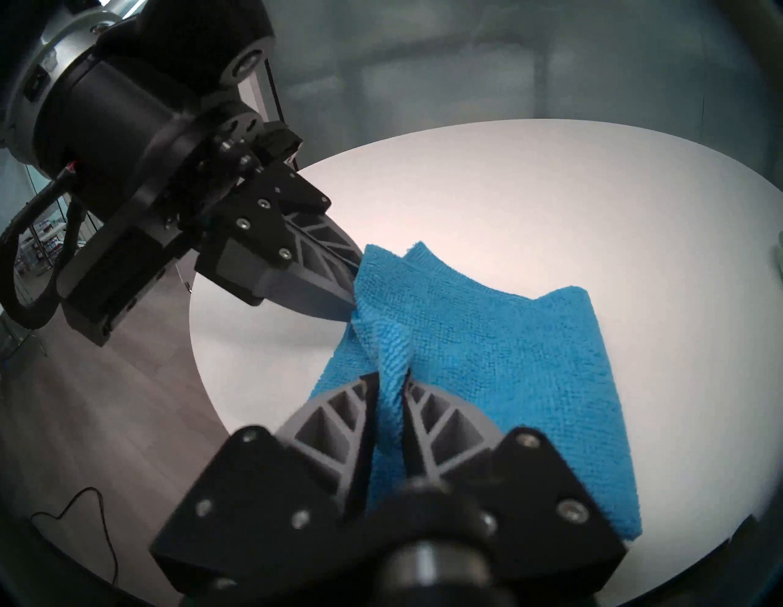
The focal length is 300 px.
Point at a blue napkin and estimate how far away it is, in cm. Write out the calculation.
Pixel: (528, 361)
Edges: (327, 365), (619, 403)
Apparent span = √((619 - 327)² + (403 - 365)²) = 294 px
Real span ≈ 12.7 cm
Depth = focal length · real span / apparent span = 300 · 12.7 / 294 = 13.0 cm
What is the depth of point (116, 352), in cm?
140.2
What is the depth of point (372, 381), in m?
0.104
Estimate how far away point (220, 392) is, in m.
0.161
